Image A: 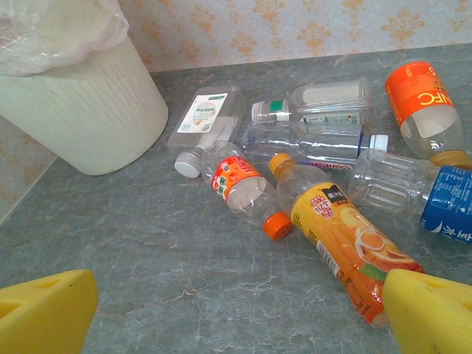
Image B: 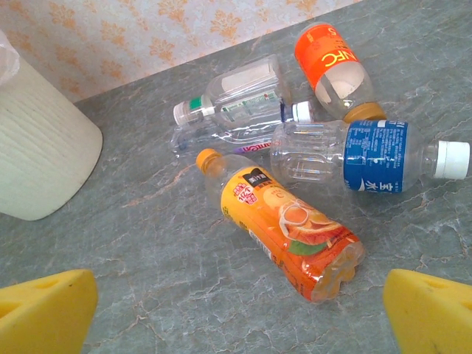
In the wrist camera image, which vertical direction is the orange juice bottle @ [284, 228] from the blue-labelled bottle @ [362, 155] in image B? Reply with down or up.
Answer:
down
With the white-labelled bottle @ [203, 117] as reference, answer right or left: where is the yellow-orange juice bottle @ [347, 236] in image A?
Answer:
right
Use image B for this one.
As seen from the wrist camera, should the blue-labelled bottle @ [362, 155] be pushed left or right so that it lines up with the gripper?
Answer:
left
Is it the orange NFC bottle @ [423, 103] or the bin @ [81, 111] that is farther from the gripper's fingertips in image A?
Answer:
the bin
